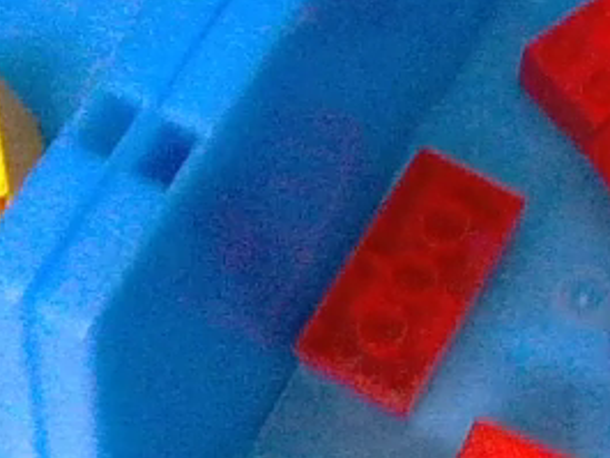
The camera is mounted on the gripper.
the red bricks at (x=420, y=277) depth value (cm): 22.7
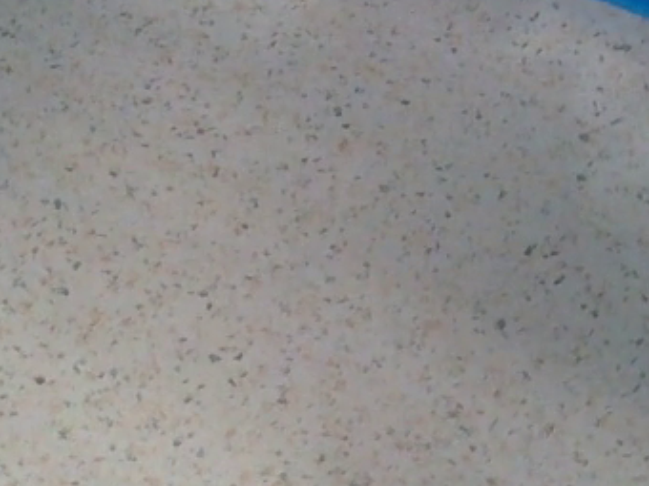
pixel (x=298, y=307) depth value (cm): 29.2
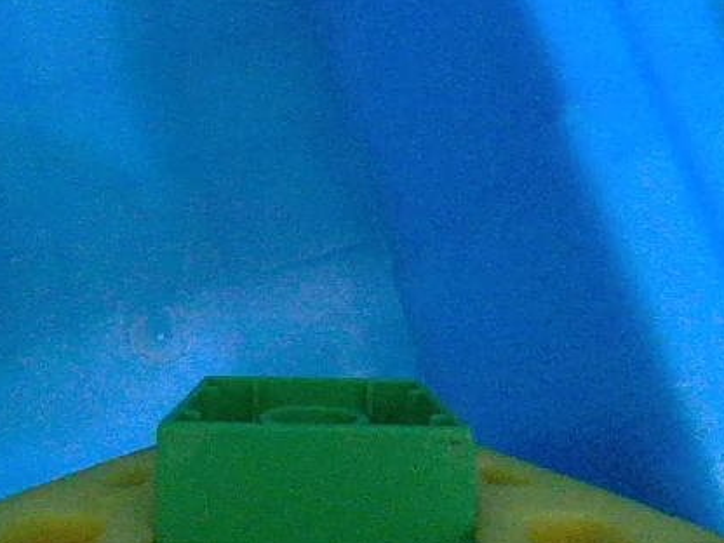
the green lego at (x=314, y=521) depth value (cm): 6.8
